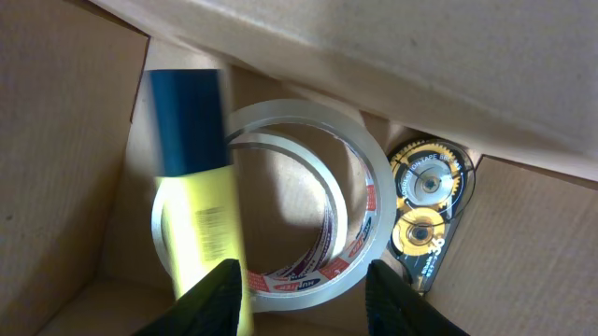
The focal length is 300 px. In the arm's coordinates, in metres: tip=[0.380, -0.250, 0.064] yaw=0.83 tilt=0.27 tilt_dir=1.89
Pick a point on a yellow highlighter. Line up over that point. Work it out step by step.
Yellow highlighter: pixel (198, 185)
Spot straight below the gripper: (282, 202)
Gap right in the image ~ -0.032 m
Gap up in the image ~ 0.025 m
Image right, in the arm's axes = (cos(yaw), sin(yaw)) = (cos(0.83), sin(0.83)) = (0.675, 0.738)
Image up, in the arm's axes = (-sin(yaw), cos(yaw)) = (-0.738, 0.675)
Move = gap right * image right + gap up * image up = -0.032 * (0.675, 0.738) + 0.025 * (-0.738, 0.675) = (-0.040, -0.007) m
Target = tip + move = (0.380, -0.250) + (-0.040, -0.007) = (0.340, -0.257) m
Length of the move = sqrt((-0.040)**2 + (-0.007)**2) = 0.041 m
Lined up already (within 0.02 m)? 0.041 >= 0.02, so no
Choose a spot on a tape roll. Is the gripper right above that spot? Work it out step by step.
Tape roll: pixel (281, 293)
Spot straight below the gripper: (282, 202)
Gap right in the image ~ -0.003 m
Gap up in the image ~ -0.030 m
Image right, in the arm's axes = (cos(yaw), sin(yaw)) = (cos(0.83), sin(0.83)) = (0.675, 0.738)
Image up, in the arm's axes = (-sin(yaw), cos(yaw)) = (-0.738, 0.675)
Move = gap right * image right + gap up * image up = -0.003 * (0.675, 0.738) + (-0.030) * (-0.738, 0.675) = (0.020, -0.022) m
Target = tip + move = (0.380, -0.250) + (0.020, -0.022) = (0.400, -0.272) m
Length of the move = sqrt(0.020**2 + (-0.022)**2) = 0.030 m
Lined up (within 0.02 m)? 0.030 >= 0.02, so no
